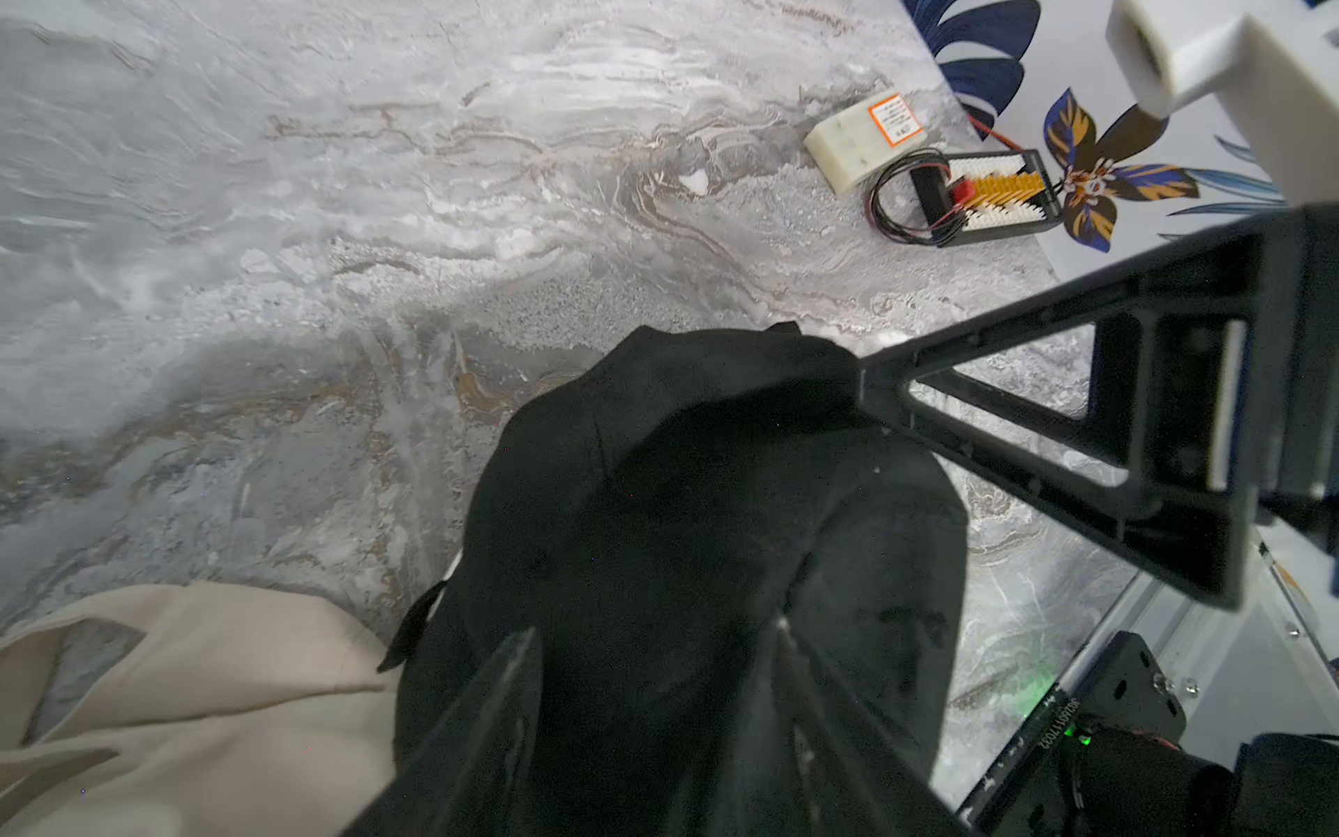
Which half of the picture (left or right) would you mask so that the small white tag at <895, 117> disappears?
(A) left
(B) right

B

If this image were projected onto a see-through screen, is the small white tag at <895, 117> on the left or right for viewers behind the screen?
(A) left
(B) right

A

